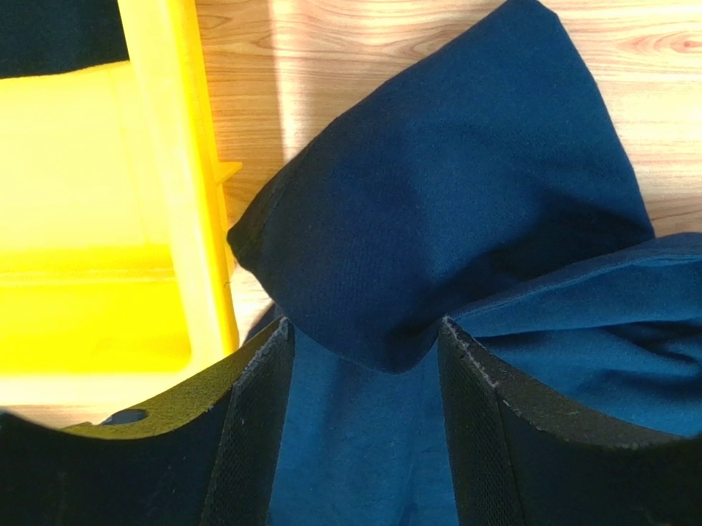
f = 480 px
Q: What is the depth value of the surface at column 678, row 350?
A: Looks like 7.0 in.
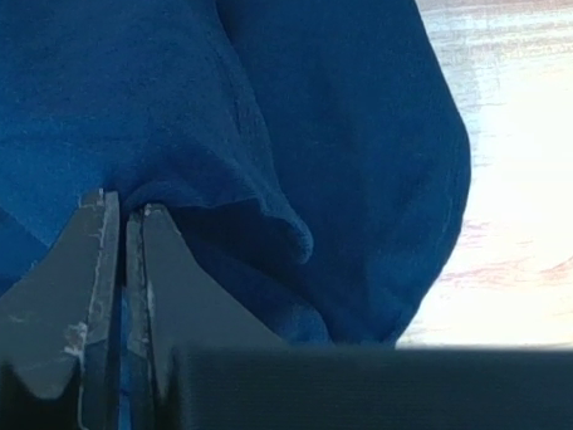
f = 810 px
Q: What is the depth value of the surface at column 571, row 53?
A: Looks like 11.7 in.
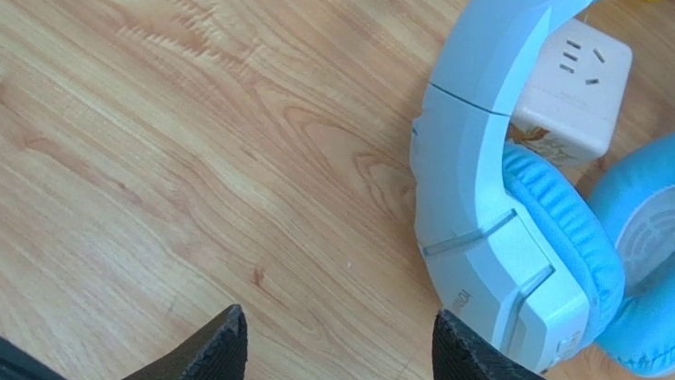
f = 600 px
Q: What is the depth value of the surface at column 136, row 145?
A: Looks like 11.4 in.
